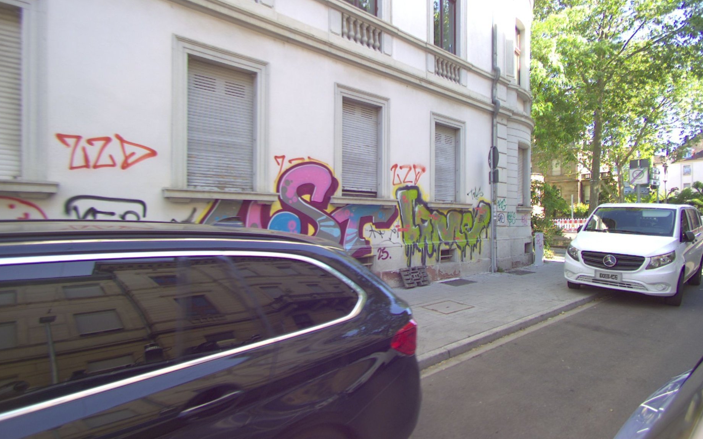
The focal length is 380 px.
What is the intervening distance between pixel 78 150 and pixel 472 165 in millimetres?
8275

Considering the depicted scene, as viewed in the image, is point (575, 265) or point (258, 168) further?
point (575, 265)

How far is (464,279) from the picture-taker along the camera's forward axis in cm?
875

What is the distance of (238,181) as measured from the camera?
19.2 ft

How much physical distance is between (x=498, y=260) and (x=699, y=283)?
4.46 metres

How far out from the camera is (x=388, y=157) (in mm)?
7720

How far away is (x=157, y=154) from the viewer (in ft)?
16.3

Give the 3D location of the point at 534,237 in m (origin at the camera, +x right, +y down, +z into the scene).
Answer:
(5.73, 0.53, 11.89)

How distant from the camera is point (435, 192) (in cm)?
900

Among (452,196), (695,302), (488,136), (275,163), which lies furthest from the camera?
(488,136)

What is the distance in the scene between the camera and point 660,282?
6.73 meters

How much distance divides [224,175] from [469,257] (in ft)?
21.2

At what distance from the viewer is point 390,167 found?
776 centimetres

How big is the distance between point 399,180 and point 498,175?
3.24 metres

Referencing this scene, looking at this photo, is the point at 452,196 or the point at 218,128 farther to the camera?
the point at 452,196

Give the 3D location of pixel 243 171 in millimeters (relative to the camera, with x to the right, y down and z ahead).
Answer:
(-1684, -720, 5885)

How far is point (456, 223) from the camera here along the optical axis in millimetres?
9313

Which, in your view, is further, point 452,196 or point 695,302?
point 452,196

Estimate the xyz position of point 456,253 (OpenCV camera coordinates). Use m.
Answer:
(2.58, 0.81, 9.32)

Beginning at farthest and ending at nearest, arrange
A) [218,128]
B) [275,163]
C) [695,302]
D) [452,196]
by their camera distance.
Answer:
[452,196] → [695,302] → [275,163] → [218,128]

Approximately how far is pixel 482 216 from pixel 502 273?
1491 millimetres

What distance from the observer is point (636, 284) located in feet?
22.7

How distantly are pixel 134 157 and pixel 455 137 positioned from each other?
23.7ft
